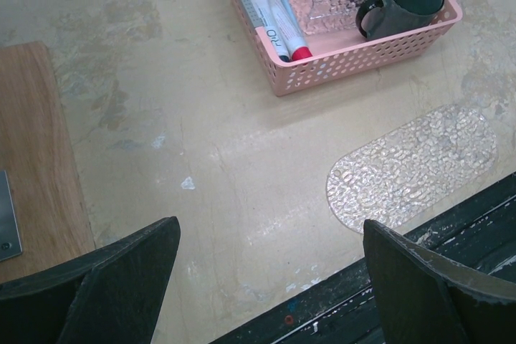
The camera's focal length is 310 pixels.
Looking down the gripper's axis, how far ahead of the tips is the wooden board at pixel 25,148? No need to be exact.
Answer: 18 centimetres
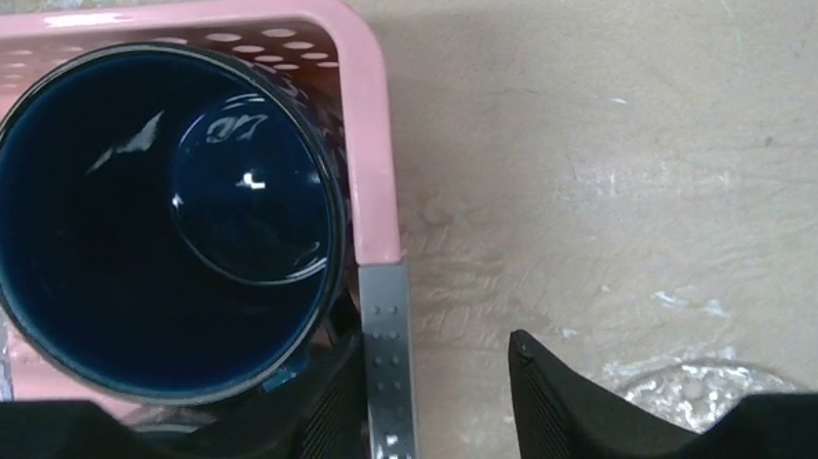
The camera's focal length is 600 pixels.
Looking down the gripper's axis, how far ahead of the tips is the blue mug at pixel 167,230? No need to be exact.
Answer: 6 centimetres
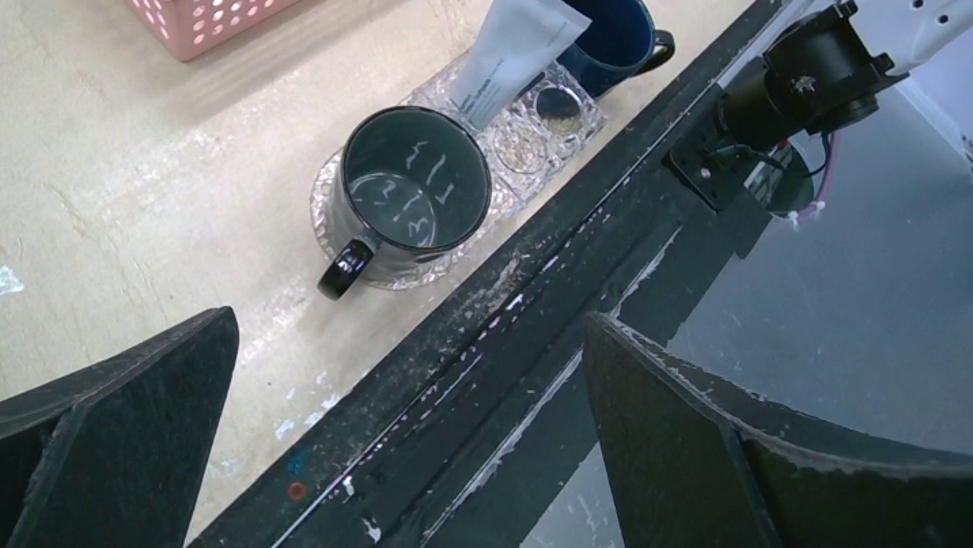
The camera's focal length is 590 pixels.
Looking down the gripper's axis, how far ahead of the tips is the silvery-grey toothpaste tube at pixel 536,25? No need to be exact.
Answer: 20 centimetres
